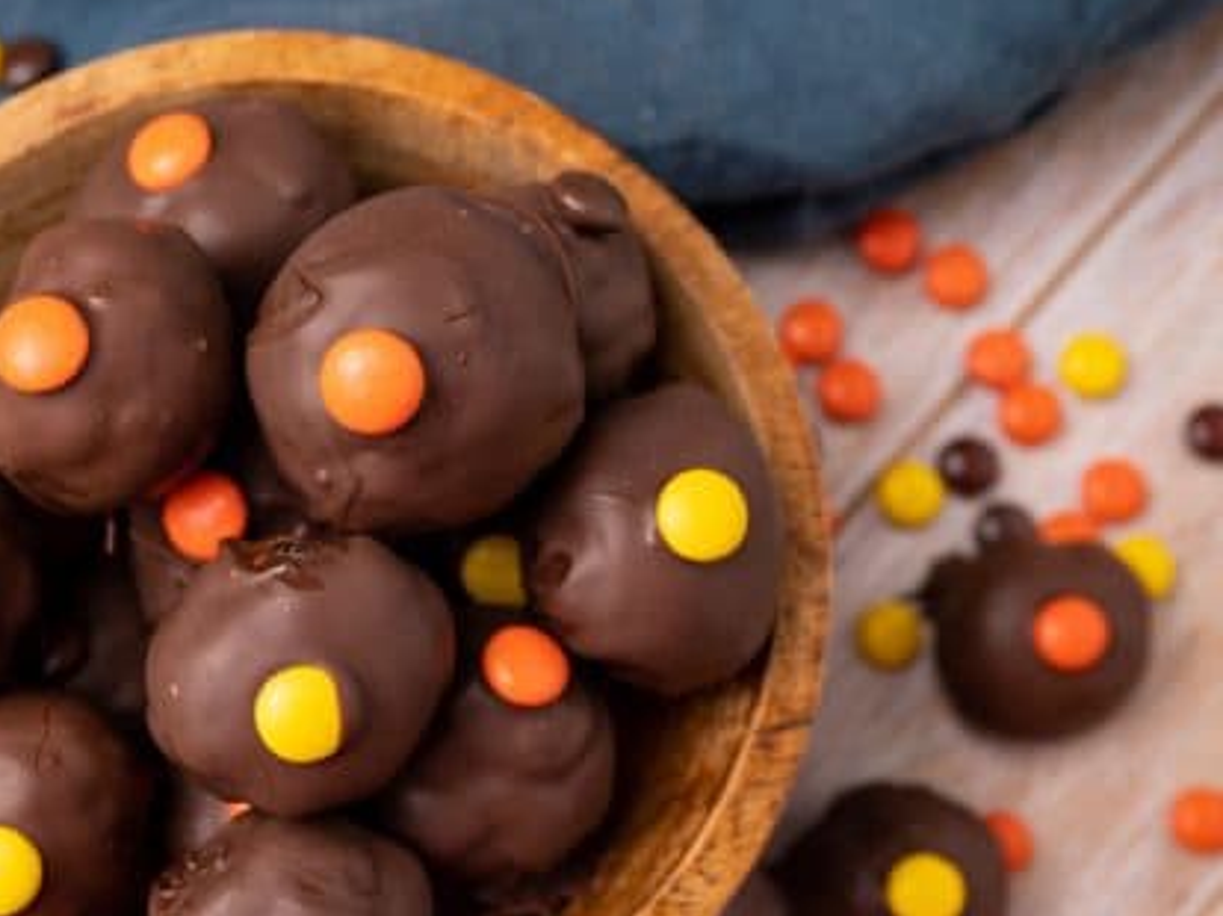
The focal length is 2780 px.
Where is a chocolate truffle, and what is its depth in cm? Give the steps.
Position in the image: (415, 364)
Opposite edges: (338, 527), (494, 205)
Size in pixels = √((494 − 338)² + (527 − 205)²) = 358 px
Real size ≈ 4.2 cm
Distance from the camera = focal length × real size / size in pixels = 2780 × 4.2 / 358 = 32.6 cm
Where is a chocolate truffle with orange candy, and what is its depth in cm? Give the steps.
Position in the image: (660, 542)
Opposite edges: (657, 692), (666, 385)
Size in pixels = √((666 − 657)² + (692 − 385)²) = 307 px
Real size ≈ 3.7 cm
Distance from the camera = focal length × real size / size in pixels = 2780 × 3.7 / 307 = 33.5 cm
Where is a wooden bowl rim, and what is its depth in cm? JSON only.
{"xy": [698, 855], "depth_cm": 34.7}
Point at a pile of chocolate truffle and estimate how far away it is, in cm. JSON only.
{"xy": [270, 577], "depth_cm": 33.0}
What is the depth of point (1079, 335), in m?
0.45
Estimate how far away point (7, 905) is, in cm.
33.7
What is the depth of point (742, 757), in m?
0.35
